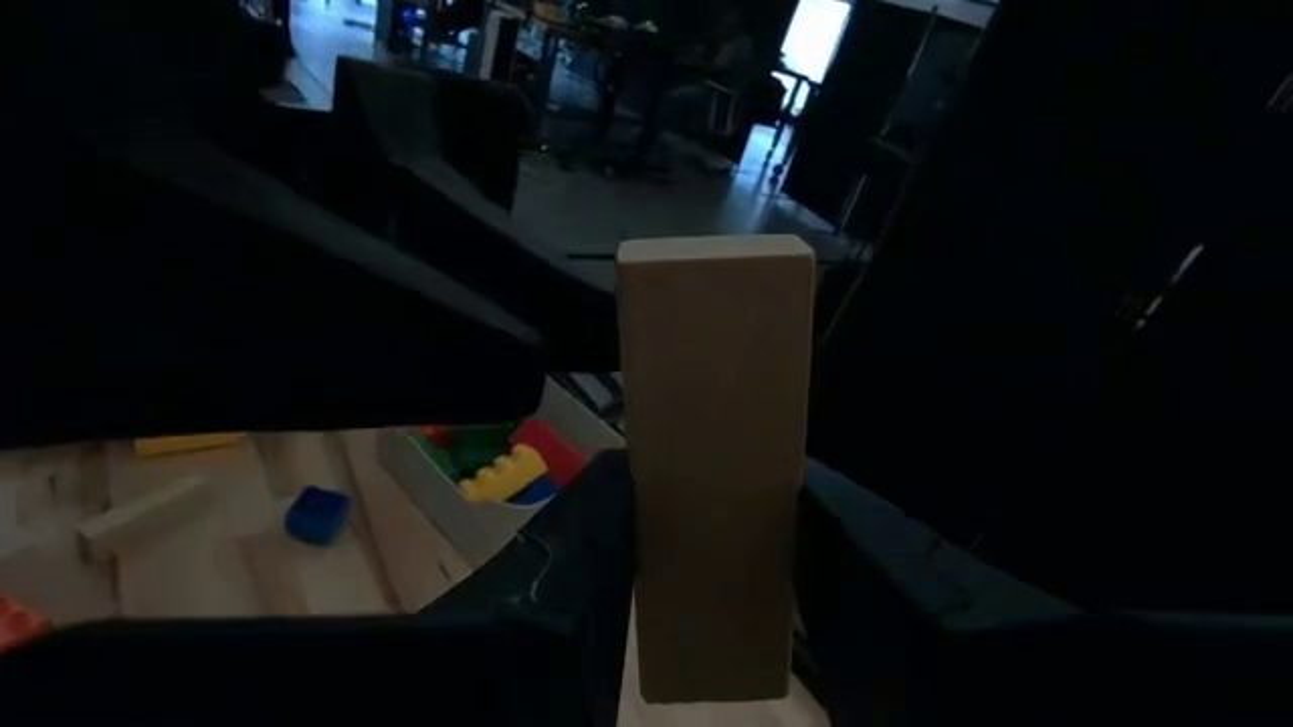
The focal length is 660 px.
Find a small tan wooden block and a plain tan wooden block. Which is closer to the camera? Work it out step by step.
Small tan wooden block: pixel (150, 513), depth ≈ 42.9 cm
Plain tan wooden block: pixel (716, 291), depth ≈ 8.4 cm
Compare the depths: 8.4 < 42.9
Answer: plain tan wooden block
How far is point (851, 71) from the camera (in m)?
4.311
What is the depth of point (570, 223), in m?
3.660
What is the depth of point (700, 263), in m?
0.083
